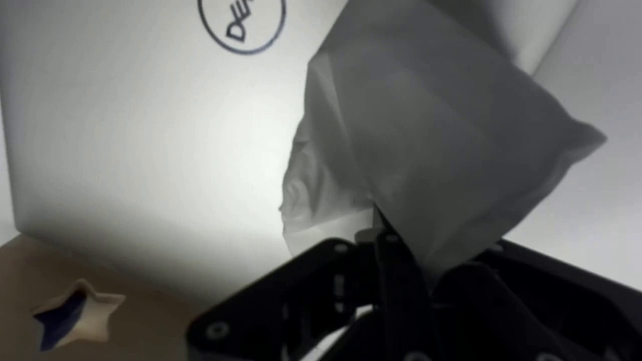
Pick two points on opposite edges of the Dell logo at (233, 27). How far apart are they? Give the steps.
Actual size ≈ 3.4 cm
Edges: (205, 27), (282, 27)
Size in pixels = 282 - 205 = 77 px
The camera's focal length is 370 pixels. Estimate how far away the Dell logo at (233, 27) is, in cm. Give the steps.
Depth = focal length · actual size / size in pixels = 370 · 3.4 / 77 = 16.3 cm
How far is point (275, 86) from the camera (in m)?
0.167
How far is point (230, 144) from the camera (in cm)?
18.6
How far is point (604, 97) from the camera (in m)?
0.154
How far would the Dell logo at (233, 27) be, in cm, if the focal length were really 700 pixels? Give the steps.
Depth = focal length · actual size / size in pixels = 700 · 3.4 / 77 = 30.9 cm
